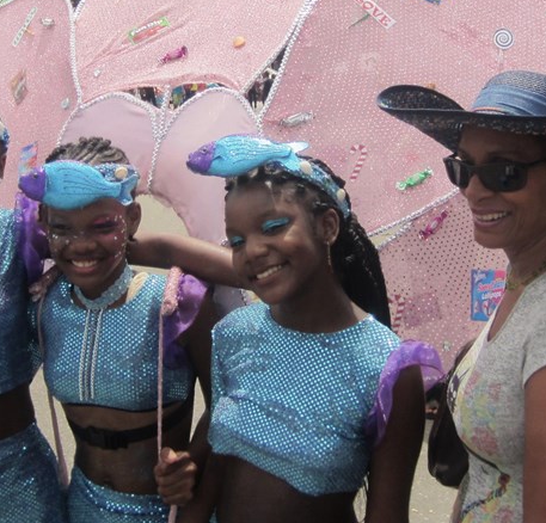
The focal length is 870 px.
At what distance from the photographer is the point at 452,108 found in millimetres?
1648

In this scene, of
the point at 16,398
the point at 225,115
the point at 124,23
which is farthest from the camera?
the point at 124,23

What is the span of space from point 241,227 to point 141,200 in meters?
8.79

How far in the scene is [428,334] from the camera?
8.55ft

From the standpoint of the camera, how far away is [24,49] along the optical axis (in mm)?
2819

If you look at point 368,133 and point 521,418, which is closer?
point 521,418

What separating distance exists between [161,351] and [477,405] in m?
0.67

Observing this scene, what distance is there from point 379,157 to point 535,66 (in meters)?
0.47

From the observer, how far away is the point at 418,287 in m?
2.57

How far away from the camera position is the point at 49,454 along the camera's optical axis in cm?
203

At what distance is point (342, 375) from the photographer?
1.62 m

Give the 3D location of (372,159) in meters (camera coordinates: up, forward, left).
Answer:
(0.28, 2.42, -0.27)

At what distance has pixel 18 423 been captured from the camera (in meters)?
1.96

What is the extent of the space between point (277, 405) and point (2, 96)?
172 cm

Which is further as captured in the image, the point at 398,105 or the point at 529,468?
the point at 398,105

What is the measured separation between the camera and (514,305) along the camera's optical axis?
1.44 m

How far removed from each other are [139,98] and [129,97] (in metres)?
0.10

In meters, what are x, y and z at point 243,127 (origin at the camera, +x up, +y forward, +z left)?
(0.36, 2.33, 0.08)

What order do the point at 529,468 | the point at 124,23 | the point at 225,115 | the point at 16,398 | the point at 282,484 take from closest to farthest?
the point at 529,468
the point at 282,484
the point at 16,398
the point at 225,115
the point at 124,23

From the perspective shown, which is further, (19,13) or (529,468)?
(19,13)

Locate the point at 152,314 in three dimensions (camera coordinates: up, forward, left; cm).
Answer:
(-11, 184, 25)

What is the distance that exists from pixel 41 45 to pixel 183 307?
4.47 feet

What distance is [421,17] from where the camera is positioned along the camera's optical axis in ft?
7.69
